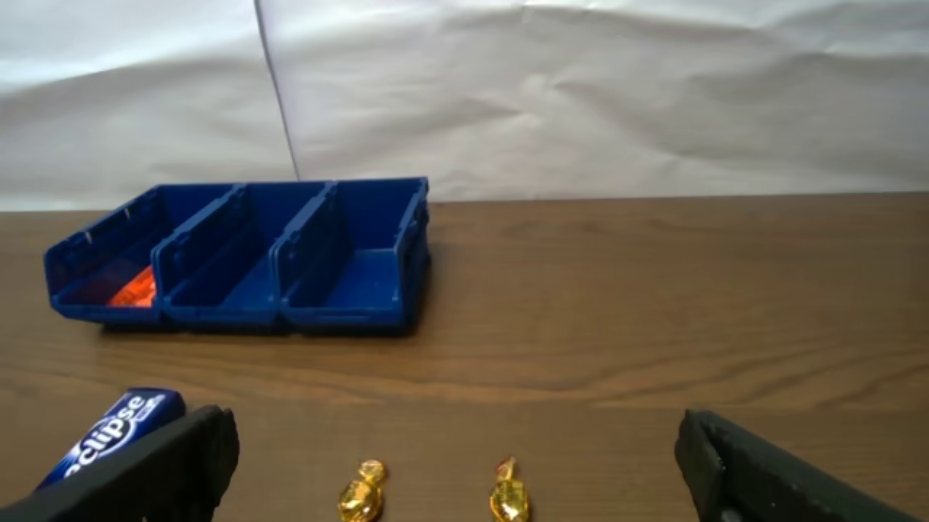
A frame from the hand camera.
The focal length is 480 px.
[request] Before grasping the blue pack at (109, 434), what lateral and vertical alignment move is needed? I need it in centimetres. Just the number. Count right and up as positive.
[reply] (-21.4, -14.9)
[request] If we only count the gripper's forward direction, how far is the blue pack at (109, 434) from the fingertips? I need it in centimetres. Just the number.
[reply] 12.3
